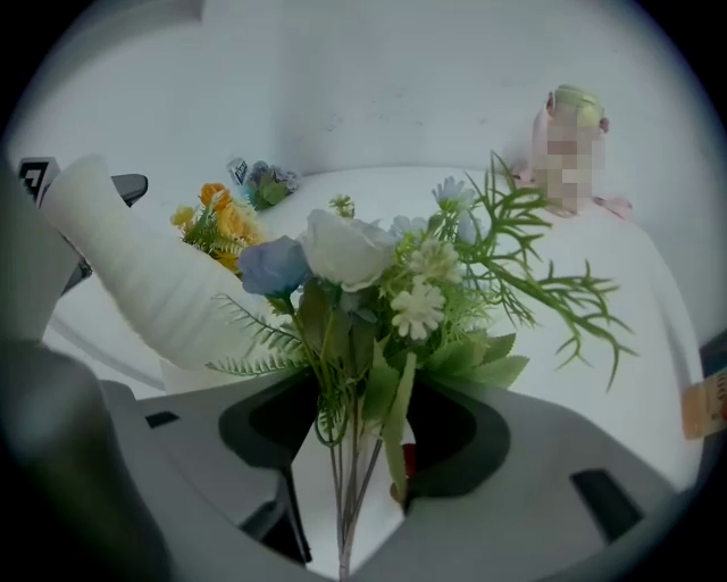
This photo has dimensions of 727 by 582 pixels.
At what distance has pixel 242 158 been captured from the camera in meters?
0.447

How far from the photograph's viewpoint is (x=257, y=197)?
0.373 metres

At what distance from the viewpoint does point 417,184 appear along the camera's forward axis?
0.934 ft

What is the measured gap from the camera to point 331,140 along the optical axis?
1.255 feet

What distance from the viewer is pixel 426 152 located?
316mm

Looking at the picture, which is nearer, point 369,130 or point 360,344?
point 360,344

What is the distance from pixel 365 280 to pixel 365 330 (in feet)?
0.088

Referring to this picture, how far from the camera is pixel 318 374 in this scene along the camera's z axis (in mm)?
83

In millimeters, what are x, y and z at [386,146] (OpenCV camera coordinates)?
(51, -339, 341)

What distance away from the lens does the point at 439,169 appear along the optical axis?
1.020 ft

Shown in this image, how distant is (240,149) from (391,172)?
1.915 feet

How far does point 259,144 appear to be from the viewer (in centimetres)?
47.2

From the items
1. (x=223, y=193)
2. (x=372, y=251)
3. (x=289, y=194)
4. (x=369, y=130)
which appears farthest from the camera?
(x=289, y=194)

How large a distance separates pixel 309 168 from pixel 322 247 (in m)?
0.585

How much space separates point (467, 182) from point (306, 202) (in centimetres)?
33.2

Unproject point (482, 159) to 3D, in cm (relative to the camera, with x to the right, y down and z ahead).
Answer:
(24.3, -26.7, 26.7)

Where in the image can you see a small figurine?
(565, 149)

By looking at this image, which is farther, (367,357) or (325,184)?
(325,184)
